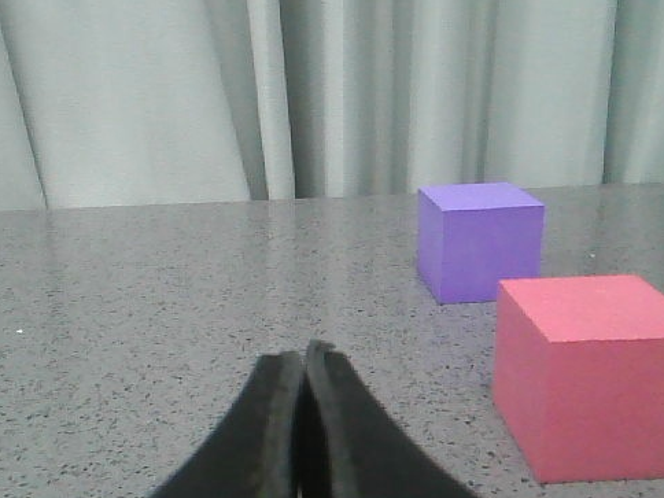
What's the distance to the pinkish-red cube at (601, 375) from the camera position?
The picture puts the pinkish-red cube at (601, 375) at a depth of 24.3 centimetres.

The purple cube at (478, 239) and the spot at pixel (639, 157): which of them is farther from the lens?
Of the purple cube at (478, 239) and the spot at pixel (639, 157), the one with the larger depth is the spot at pixel (639, 157).

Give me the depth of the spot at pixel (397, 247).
The depth at the spot at pixel (397, 247) is 51.4 centimetres.

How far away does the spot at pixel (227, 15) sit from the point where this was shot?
Relative to the camera, the spot at pixel (227, 15) sits at a depth of 60.8 centimetres.

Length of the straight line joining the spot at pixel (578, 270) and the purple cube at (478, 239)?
The Euclidean distance from the spot at pixel (578, 270) to the purple cube at (478, 239) measures 10.0 centimetres.

